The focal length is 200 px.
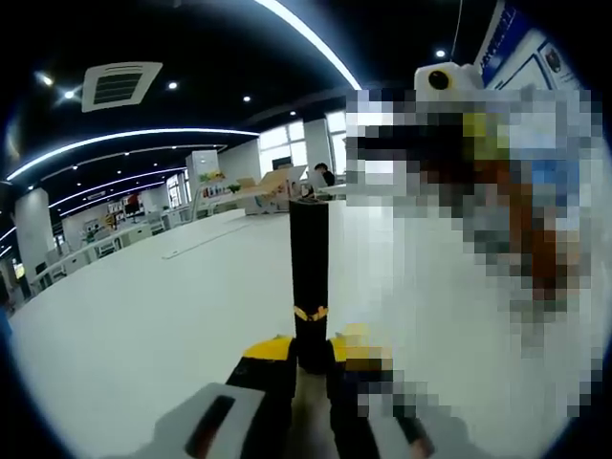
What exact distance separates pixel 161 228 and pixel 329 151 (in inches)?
204.80

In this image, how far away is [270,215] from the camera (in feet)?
2.514

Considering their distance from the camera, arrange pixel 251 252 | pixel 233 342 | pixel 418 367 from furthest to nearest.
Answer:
pixel 251 252
pixel 233 342
pixel 418 367

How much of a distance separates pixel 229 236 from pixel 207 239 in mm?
69

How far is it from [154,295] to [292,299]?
0.214m

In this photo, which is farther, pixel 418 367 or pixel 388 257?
pixel 388 257

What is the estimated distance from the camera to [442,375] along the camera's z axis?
83mm

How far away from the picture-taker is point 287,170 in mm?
838

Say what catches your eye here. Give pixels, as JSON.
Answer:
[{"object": "white table", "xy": [123, 315]}]

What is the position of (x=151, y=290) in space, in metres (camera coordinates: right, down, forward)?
(-0.252, 0.076, 0.241)

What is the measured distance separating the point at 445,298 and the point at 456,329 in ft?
0.146

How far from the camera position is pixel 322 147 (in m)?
4.885

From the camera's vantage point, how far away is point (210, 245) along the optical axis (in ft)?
1.514

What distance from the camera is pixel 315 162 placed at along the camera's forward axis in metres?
5.097

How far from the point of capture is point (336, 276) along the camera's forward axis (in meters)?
0.236

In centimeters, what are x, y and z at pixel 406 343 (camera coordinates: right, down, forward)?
(6.8, 7.2, 11.9)

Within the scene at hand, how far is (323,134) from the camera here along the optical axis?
15.605ft

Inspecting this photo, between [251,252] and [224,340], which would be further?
[251,252]
